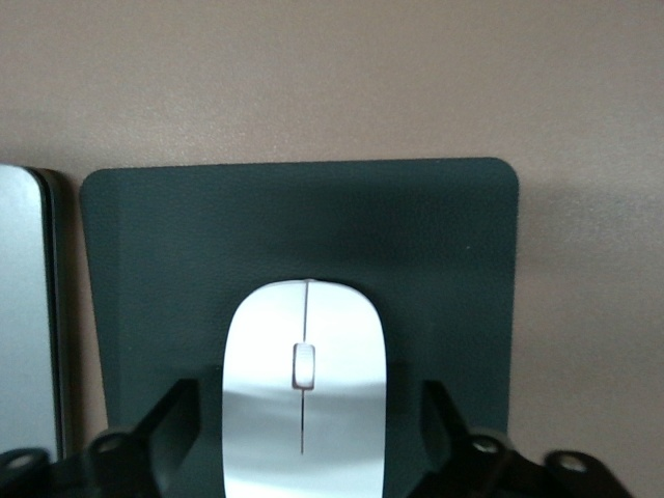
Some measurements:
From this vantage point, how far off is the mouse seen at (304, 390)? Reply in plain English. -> I'd estimate 0.140 metres.
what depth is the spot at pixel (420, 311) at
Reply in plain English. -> 0.155 metres or so.
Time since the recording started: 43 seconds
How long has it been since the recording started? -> It has been 43 seconds since the recording started.
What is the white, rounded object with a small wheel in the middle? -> It is a computer mouse.
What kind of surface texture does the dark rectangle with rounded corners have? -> It has a fine, leather-like grain.
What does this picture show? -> A white computer mouse rests on a dark mouse pad on a beige surface, with part of a silver object at the left and black gripper fingers at the bottom.
